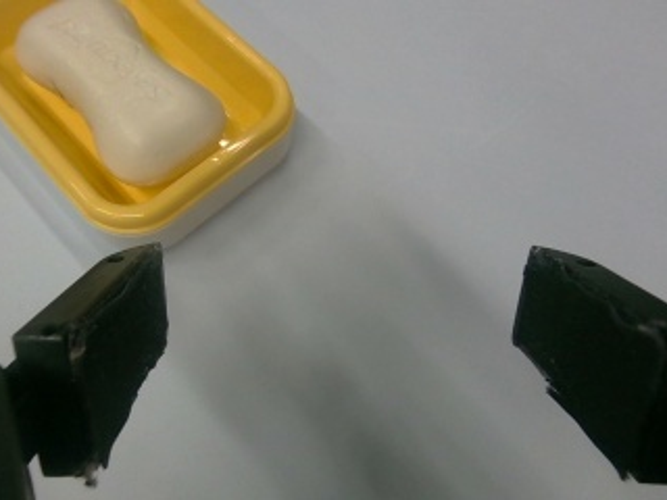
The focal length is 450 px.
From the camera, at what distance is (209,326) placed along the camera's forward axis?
0.577 feet

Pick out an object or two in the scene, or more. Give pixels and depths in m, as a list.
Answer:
- yellow soap dish [265,92]: 0.184 m

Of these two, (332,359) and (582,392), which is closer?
(582,392)

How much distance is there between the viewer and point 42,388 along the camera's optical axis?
5.4 cm

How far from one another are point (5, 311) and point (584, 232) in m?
0.253

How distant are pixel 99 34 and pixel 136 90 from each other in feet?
0.104

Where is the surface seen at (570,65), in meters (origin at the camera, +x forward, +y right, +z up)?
(0.261, 0.130, 0.102)

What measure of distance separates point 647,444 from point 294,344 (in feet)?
0.410

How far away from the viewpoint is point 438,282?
19.9cm

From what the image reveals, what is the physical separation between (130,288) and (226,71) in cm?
15.2

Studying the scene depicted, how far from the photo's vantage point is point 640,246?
223mm

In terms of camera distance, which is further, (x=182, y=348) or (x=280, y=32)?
(x=280, y=32)

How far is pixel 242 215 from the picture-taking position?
19.6 cm

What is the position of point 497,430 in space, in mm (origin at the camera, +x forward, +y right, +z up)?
(180, 63, -70)

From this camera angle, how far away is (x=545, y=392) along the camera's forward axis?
0.619ft

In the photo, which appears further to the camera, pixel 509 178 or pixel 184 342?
pixel 509 178

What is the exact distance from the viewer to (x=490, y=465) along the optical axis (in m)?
0.175

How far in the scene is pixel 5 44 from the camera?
0.605 ft
